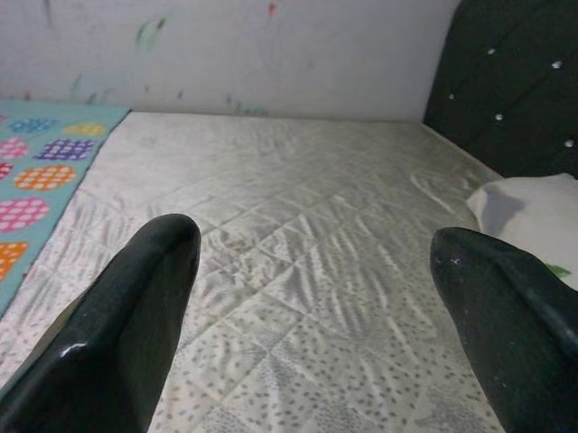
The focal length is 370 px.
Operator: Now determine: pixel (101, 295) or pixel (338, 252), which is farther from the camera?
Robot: Pixel (338, 252).
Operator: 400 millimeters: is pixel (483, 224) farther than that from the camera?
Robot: Yes.
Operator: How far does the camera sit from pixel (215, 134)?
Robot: About 1241 millimeters.
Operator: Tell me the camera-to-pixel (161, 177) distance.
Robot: About 948 millimeters.
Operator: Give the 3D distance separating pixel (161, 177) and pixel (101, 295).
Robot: About 943 millimeters.
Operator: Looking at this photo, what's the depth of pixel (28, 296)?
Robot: About 581 millimeters.
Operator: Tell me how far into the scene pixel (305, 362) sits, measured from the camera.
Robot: About 527 millimeters.
